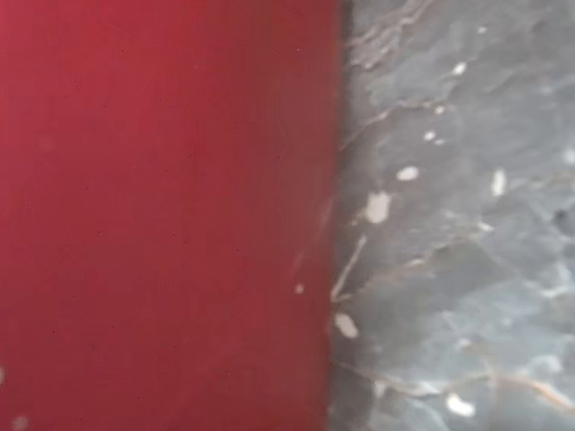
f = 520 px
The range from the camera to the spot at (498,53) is 9.5 centimetres.
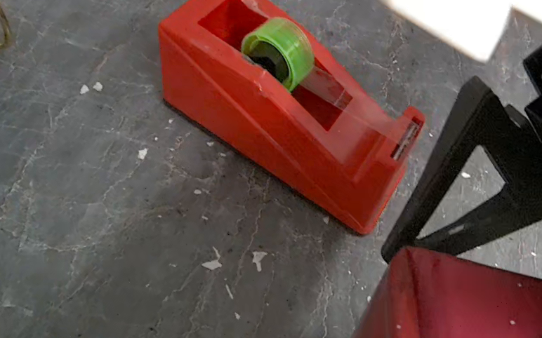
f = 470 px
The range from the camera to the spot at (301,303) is 27.0 centimetres.
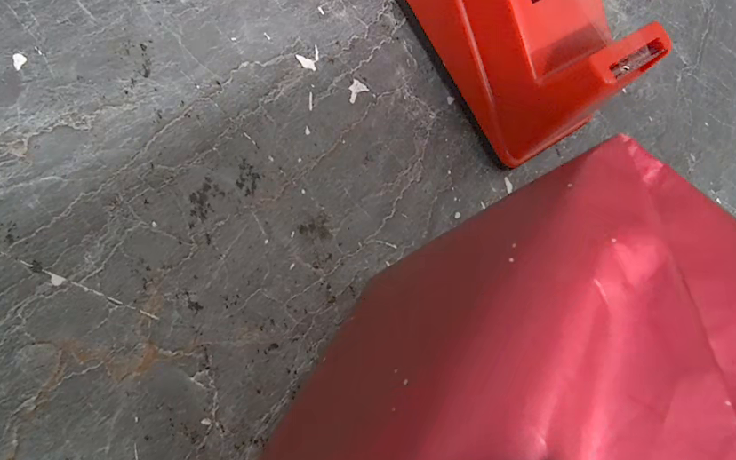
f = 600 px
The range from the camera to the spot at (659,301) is 11.1 centimetres.
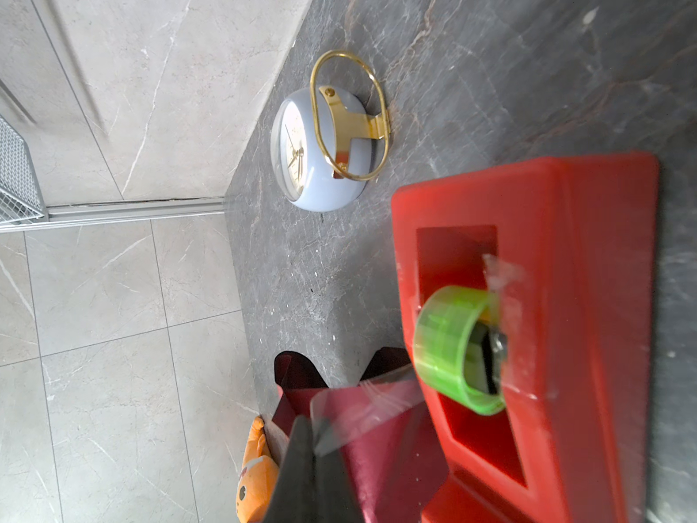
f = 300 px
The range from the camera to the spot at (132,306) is 67.3 centimetres.
